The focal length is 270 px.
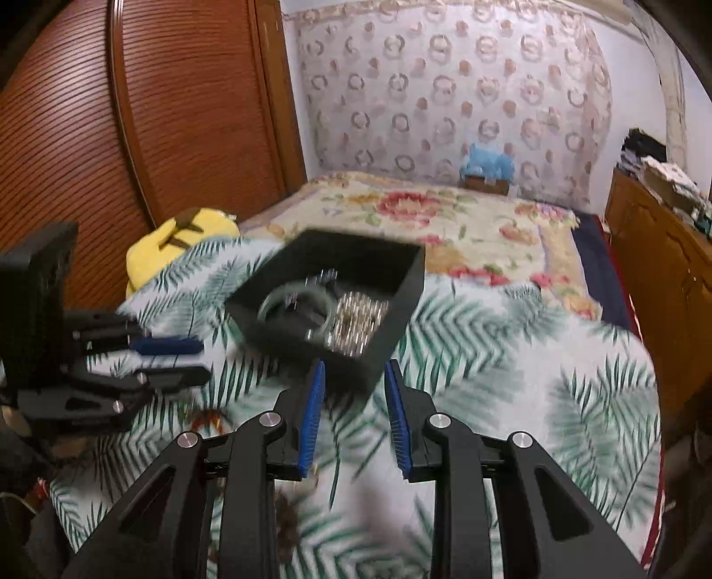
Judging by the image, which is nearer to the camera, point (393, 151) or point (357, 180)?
point (357, 180)

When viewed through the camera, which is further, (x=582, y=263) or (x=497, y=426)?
(x=582, y=263)

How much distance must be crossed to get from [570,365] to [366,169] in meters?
2.156

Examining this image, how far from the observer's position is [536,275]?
2.218ft

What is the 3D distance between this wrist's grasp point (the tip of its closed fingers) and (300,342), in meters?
0.056

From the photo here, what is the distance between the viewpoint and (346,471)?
0.151 metres

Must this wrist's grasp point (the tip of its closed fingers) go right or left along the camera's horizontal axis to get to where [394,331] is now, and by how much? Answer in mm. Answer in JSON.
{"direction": "right", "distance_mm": 28}

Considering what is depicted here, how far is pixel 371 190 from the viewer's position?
1.230 meters

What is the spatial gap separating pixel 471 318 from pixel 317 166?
7.600ft

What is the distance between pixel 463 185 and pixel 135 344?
190.6 centimetres

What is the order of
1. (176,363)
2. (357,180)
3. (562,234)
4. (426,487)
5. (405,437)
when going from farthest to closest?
(357,180), (562,234), (176,363), (426,487), (405,437)

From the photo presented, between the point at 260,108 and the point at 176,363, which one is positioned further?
the point at 260,108

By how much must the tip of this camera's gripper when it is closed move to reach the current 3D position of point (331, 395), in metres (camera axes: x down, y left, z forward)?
(0.034, 0.018, 0.066)

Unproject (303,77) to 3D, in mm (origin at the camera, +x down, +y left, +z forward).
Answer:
(-1789, 412, 1631)

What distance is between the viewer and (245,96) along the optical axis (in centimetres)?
89.3

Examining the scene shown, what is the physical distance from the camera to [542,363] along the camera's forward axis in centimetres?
18.3

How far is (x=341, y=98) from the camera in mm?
1671

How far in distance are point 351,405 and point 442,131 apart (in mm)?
1977

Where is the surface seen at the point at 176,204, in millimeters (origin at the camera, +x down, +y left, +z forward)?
(-349, 646, 797)

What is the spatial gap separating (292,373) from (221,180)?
41.41 inches

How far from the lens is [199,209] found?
2.234 ft

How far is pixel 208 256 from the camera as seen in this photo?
38.8 centimetres

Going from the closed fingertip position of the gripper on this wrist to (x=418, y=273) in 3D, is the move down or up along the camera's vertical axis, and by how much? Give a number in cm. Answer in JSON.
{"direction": "up", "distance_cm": 5.9}

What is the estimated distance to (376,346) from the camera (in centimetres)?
17.0

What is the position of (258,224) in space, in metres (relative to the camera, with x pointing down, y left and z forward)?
(-0.285, 0.360, 0.956)

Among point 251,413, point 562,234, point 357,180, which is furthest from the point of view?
point 357,180

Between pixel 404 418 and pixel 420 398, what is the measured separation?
0.046 ft
